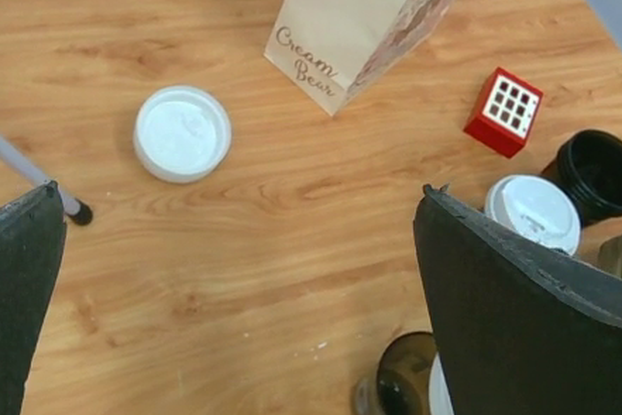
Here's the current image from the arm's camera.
Planning a pinch grasp on the white lid @ <182, 126>: how wide is it?
92 mm
Kindly provide the distance between the dark cup @ <597, 171> and the white lid @ <182, 126>.
429 mm
